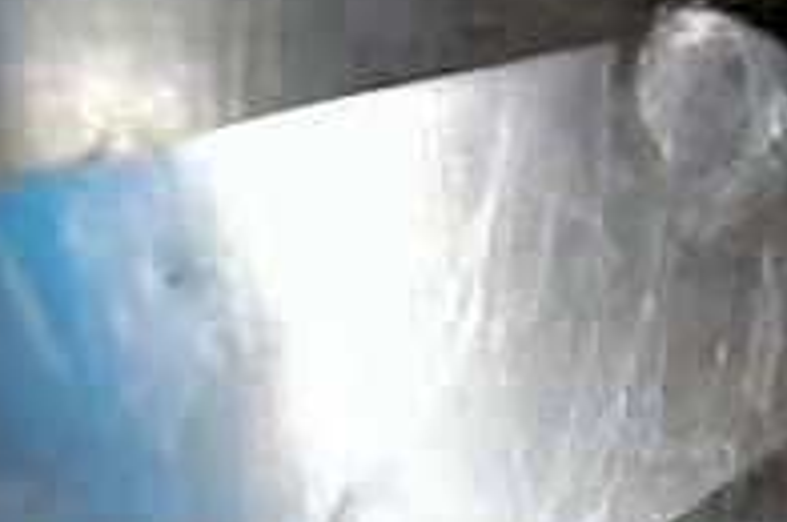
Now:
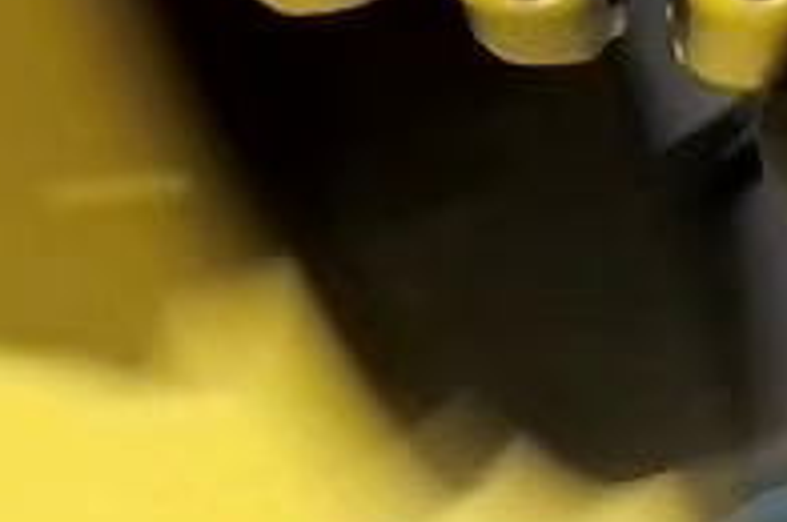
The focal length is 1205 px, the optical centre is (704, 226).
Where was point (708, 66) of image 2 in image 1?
moved
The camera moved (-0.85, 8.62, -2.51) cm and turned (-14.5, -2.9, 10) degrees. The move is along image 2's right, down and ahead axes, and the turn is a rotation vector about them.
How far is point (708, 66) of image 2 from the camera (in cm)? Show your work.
In image 1: it moved, so can't triangulate
Depth ≈ 11.7 cm
